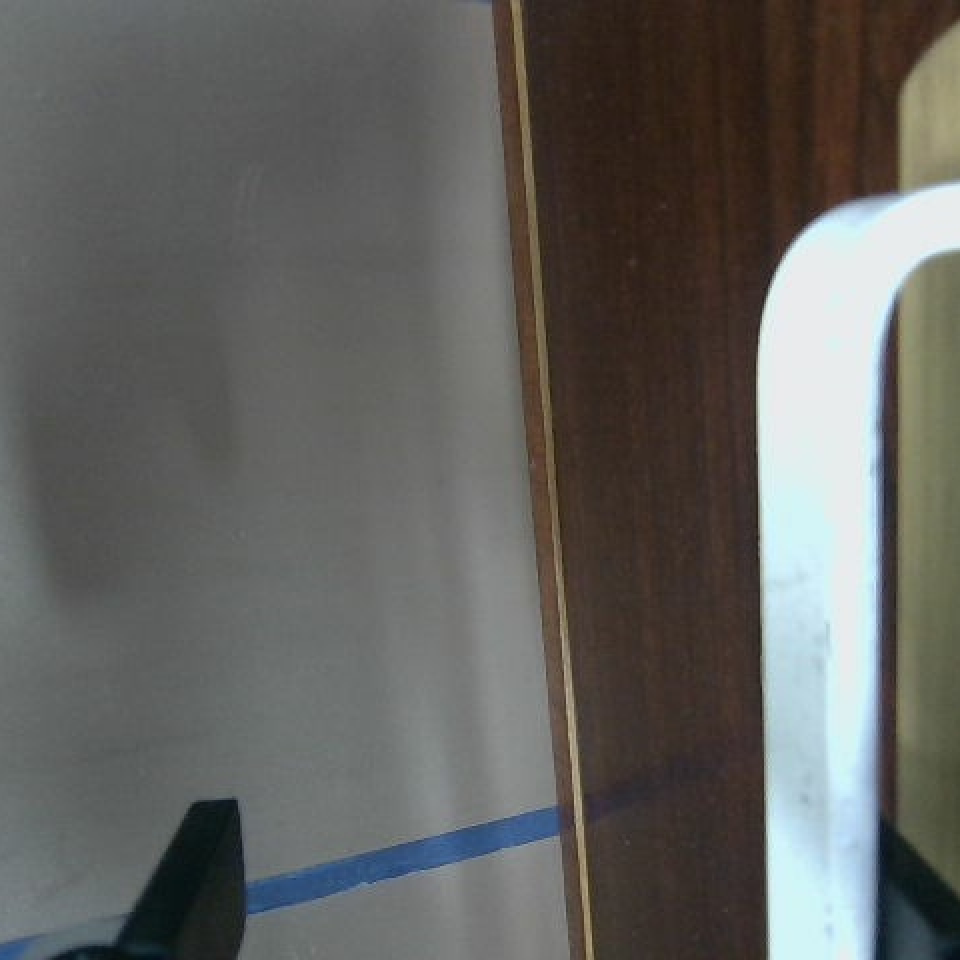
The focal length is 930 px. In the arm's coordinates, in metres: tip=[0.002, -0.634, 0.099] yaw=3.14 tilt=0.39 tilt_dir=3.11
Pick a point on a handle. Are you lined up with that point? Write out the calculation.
Handle: pixel (823, 603)
Going straight down, the gripper lands at: (351, 652)
Error right in the image ≈ 0.023 m
Error up in the image ≈ 0.045 m
Image right, in the arm's axes = (cos(yaw), sin(yaw)) = (cos(3.14), sin(3.14)) = (-1.000, 0.002)
Image up, in the arm's axes = (-sin(yaw), cos(yaw)) = (-0.002, -1.000)
Move = error right × image right + error up × image up = 0.023 × (-1.000, 0.002) + 0.045 × (-0.002, -1.000) = (-0.023, -0.045) m
New position = tip + move = (0.002, -0.634) + (-0.023, -0.045) = (-0.021, -0.679) m
Distance to move = √((-0.023)² + (-0.045)²) = 0.051 m
Lined up (within 0.02 m)? 0.051 ≥ 0.02, so no
